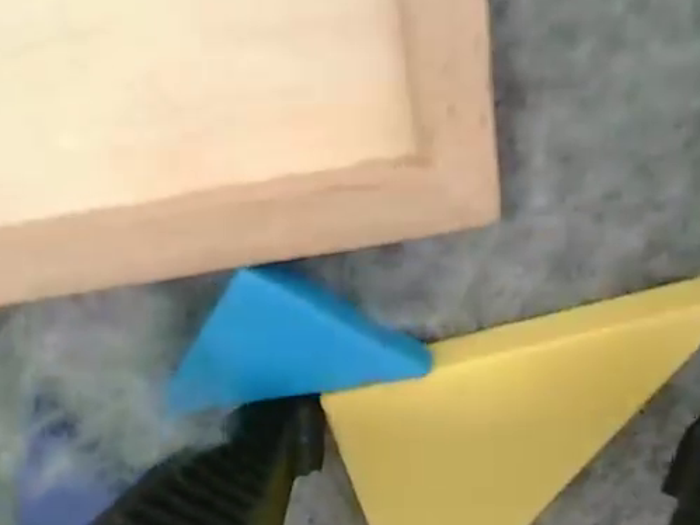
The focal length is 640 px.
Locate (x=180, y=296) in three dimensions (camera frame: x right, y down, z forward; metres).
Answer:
(-0.028, 0.006, 0.105)

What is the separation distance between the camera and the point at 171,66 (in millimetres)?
91

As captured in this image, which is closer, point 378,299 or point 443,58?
point 443,58

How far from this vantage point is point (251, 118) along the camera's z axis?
0.308 feet

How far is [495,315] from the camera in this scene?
110 millimetres

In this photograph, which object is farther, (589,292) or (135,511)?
(589,292)

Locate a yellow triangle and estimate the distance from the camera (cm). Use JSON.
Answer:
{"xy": [514, 410], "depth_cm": 11.3}

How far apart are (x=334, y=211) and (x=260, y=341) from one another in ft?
0.09

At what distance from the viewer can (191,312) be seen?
106 millimetres

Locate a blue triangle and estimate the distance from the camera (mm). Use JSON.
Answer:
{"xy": [282, 347], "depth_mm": 107}

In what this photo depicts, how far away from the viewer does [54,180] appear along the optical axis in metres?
0.10

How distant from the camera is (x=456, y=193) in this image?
3.72 inches

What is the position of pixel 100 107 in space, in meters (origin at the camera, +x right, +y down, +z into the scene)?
(-0.036, -0.023, 0.094)

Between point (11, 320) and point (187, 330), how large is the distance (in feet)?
0.10

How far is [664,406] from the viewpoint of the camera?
0.12 m

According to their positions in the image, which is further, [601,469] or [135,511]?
[601,469]

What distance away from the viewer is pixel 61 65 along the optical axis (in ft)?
0.30

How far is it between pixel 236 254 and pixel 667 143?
0.07 meters

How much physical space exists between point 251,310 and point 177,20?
45mm
